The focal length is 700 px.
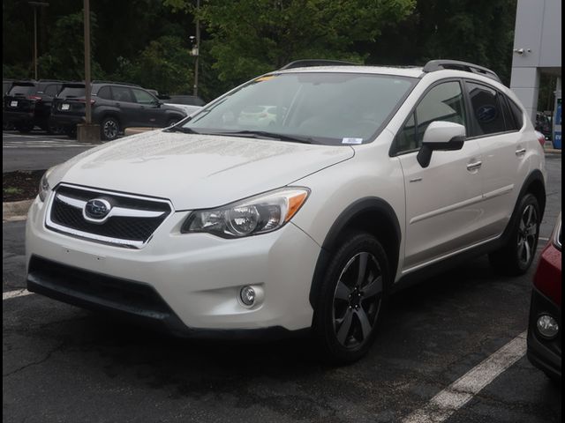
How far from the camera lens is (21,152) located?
574 inches

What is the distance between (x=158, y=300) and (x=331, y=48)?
704 inches

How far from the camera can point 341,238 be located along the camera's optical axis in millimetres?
3658

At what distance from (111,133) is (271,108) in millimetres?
16342

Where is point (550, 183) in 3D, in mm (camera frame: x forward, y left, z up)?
(13867, -5307, 551)

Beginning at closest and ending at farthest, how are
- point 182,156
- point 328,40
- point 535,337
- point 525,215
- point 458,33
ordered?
1. point 535,337
2. point 182,156
3. point 525,215
4. point 328,40
5. point 458,33

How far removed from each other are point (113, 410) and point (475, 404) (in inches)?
67.7

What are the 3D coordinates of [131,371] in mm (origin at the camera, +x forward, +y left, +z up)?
(3619, 783, -828)

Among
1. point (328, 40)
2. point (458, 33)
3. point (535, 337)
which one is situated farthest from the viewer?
point (458, 33)

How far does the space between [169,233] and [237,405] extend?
2.84 ft

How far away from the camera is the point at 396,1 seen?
1859 cm

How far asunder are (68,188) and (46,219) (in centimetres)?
21

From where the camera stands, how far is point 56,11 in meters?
39.9

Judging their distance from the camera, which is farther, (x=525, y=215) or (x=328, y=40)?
(x=328, y=40)

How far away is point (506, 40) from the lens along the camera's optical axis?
155 ft

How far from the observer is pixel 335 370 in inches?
148

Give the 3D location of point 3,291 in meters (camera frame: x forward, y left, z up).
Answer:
(4.91, 1.96, -0.56)

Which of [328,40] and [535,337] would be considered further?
[328,40]

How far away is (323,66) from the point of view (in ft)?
17.7

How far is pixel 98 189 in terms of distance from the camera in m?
3.52

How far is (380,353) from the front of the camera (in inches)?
160

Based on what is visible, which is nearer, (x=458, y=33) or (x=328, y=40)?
(x=328, y=40)

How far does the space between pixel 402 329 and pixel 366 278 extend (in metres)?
0.79
